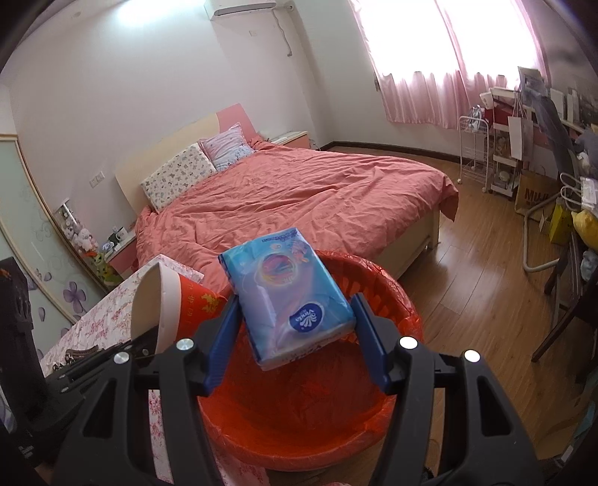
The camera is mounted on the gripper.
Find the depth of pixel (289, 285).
It's 11 centimetres away.
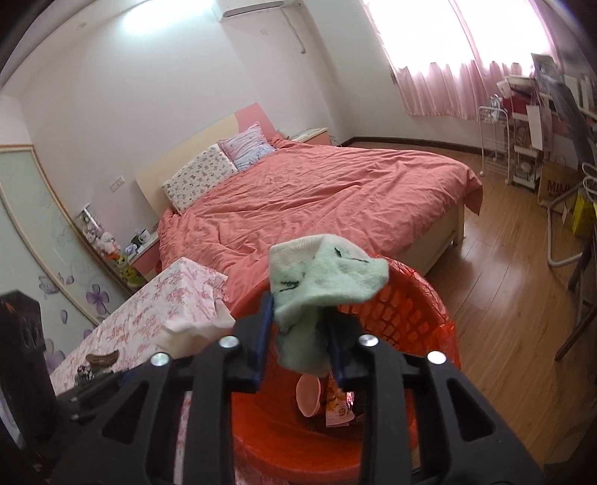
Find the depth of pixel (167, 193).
It's 181 centimetres away.
